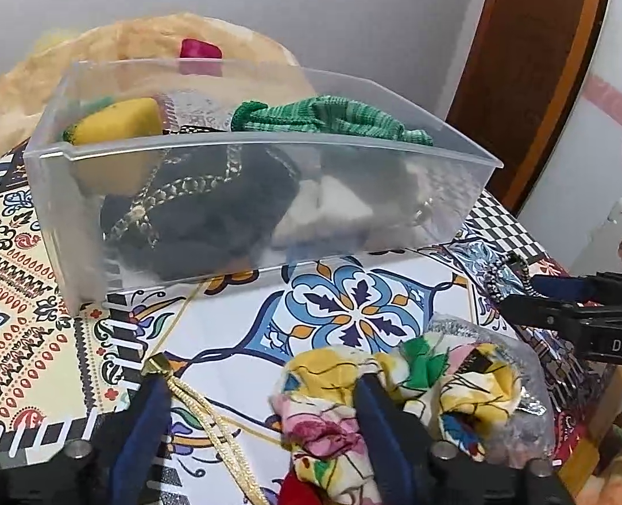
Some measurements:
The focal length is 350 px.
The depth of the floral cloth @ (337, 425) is 99 millimetres.
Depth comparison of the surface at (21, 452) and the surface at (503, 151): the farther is the surface at (503, 151).
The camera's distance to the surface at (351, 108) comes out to 180 millimetres.
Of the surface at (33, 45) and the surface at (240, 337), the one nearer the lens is the surface at (240, 337).
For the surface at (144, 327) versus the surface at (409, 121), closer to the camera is the surface at (144, 327).
